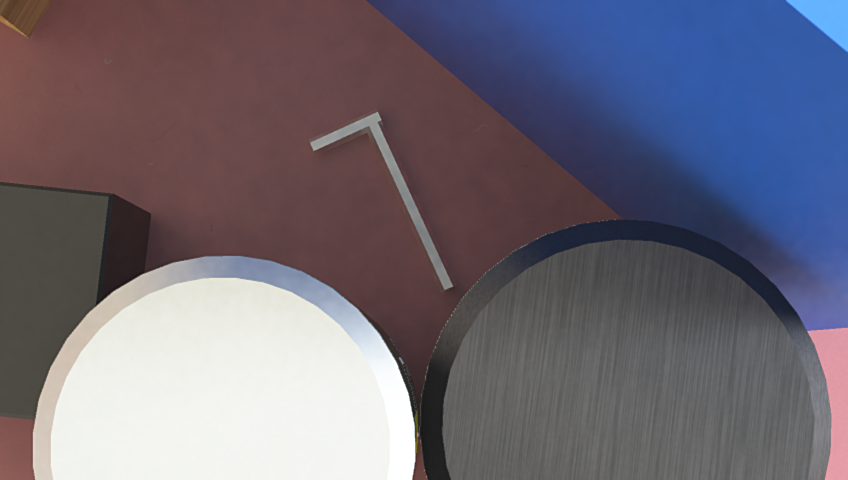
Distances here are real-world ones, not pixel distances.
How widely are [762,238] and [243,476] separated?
0.344 ft

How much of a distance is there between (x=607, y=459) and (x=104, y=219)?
127 millimetres

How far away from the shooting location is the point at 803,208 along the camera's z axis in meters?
0.265

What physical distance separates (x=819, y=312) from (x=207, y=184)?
0.157 meters

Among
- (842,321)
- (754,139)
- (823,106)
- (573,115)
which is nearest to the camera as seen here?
(823,106)

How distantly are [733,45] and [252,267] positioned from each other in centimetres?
10.3

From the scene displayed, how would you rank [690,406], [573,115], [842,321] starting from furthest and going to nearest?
[573,115]
[842,321]
[690,406]

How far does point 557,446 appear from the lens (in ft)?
0.965

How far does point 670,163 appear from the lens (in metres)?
0.311

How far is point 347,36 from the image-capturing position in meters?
0.411

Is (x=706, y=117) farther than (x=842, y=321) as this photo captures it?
No

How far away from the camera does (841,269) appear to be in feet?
0.924

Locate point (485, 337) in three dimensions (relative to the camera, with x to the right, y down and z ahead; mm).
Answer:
(11, 17, 296)

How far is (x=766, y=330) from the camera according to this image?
296 millimetres

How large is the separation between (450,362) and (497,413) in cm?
1.2

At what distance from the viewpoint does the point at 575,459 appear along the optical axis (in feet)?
0.965

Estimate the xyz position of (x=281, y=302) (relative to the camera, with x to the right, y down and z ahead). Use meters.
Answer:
(-0.024, 0.011, 0.284)

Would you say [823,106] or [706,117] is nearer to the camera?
[823,106]

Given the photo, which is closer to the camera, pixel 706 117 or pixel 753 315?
pixel 706 117

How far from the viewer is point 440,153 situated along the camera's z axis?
0.409 m

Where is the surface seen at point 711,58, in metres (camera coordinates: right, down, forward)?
(0.040, -0.025, 0.231)

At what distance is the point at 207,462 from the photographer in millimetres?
282

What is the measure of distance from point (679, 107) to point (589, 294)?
0.043 metres
